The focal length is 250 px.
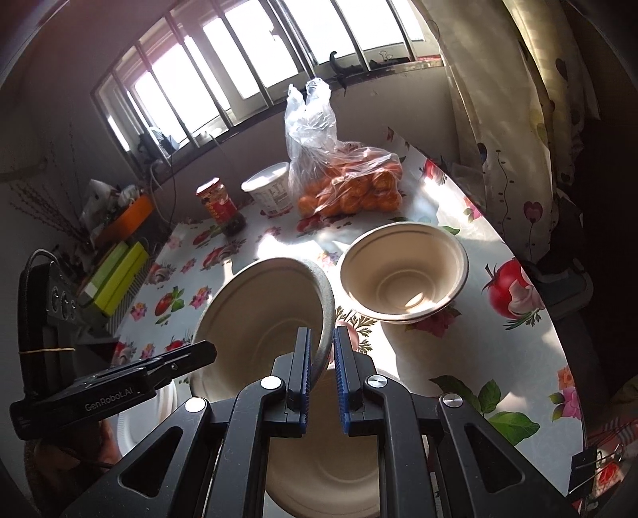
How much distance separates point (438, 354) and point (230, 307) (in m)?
0.192

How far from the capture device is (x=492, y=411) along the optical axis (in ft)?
0.454

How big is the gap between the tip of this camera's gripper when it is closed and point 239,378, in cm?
9.7

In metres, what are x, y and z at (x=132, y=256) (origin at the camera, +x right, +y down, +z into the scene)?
(-0.615, -0.047, 0.641)

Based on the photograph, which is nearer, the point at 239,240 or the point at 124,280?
the point at 239,240

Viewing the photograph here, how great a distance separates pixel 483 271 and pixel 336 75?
610mm

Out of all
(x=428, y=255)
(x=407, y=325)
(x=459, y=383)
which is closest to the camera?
(x=459, y=383)

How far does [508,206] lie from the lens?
355 mm

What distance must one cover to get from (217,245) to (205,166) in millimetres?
312

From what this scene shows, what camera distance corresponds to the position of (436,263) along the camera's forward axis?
0.245 meters

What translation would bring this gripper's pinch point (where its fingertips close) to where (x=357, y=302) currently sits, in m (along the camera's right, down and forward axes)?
(0.034, -0.007, 0.090)

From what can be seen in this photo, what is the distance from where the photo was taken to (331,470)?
0.514ft

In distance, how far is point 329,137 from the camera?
296mm

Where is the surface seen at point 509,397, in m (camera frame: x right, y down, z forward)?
(0.160, 0.107, 0.137)

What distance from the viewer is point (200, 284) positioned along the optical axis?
466 millimetres

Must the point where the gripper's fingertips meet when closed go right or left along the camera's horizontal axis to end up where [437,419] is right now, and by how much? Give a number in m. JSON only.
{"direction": "right", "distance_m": 0.037}

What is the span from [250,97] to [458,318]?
787 mm

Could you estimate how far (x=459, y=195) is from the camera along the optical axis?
0.297 meters

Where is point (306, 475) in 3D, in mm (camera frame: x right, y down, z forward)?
(-10, 180, 159)

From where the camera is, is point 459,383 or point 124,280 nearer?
point 459,383

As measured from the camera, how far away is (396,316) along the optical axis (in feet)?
0.612

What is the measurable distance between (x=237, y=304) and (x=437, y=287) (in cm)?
19.9

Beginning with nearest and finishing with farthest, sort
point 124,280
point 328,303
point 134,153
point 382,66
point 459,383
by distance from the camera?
point 328,303, point 459,383, point 382,66, point 124,280, point 134,153

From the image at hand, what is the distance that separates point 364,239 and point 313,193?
0.195m

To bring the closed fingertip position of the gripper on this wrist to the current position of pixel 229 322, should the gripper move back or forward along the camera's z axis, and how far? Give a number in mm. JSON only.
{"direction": "forward", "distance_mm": 67}

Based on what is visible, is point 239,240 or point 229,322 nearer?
point 229,322

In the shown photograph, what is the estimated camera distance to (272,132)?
0.609 meters
